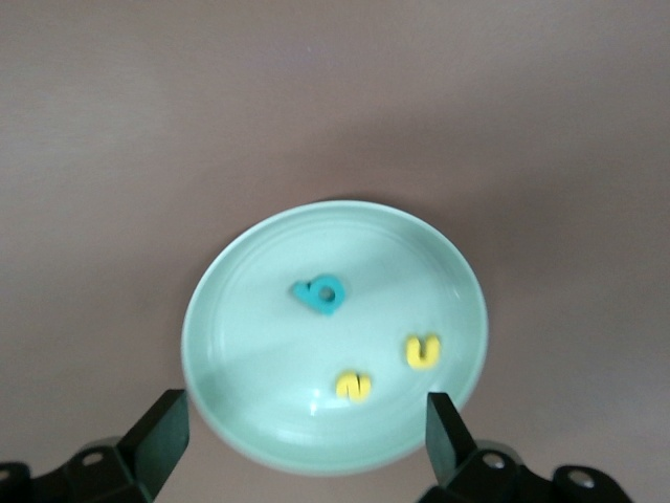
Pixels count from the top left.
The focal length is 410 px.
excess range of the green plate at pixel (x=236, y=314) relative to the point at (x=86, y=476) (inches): 7
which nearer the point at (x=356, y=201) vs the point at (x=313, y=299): point at (x=356, y=201)
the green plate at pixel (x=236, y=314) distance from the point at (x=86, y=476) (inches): 7
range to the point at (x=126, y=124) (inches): 9
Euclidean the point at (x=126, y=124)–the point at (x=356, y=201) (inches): 6
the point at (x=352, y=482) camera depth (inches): 13
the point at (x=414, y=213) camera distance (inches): 11
